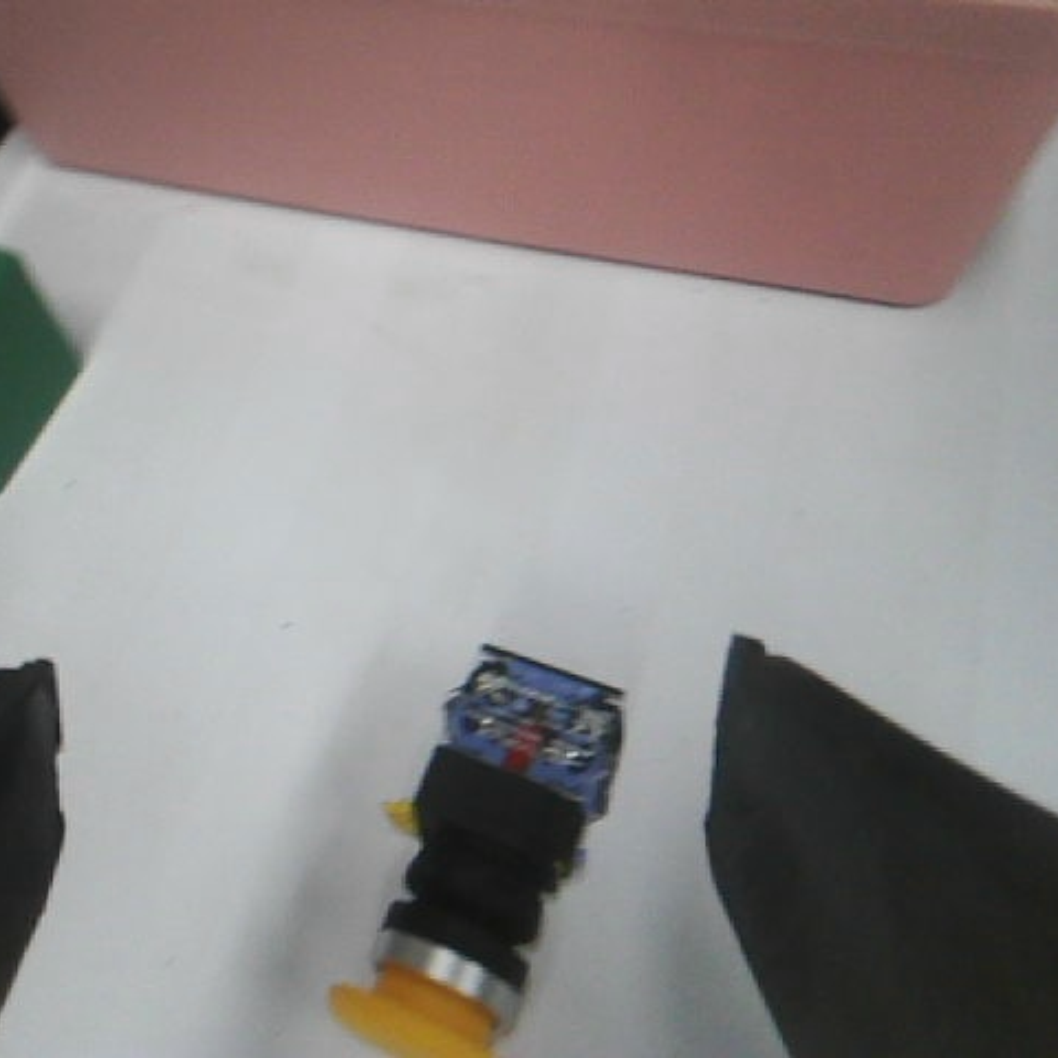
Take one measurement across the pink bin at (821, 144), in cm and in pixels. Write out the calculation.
Actual span ≈ 27.7 cm
Opposite edges: (47, 152), (1034, 152)
Span in pixels = 1034 - 47 = 987 px
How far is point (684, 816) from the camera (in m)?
0.231
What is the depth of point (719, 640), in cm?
24.8
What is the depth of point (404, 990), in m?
0.191
